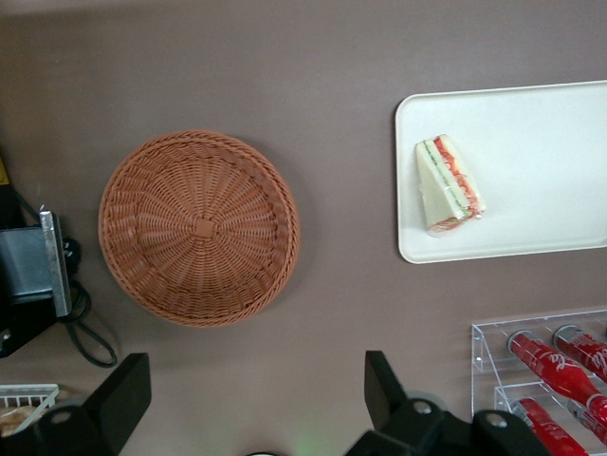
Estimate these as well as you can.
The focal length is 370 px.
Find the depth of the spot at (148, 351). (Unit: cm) 63.7cm
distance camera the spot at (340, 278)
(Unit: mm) 620mm
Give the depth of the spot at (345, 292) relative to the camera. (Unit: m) 0.625m
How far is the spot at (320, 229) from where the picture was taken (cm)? 60.0cm
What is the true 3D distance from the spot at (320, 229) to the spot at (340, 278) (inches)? 3.6in
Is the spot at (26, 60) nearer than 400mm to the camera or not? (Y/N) N
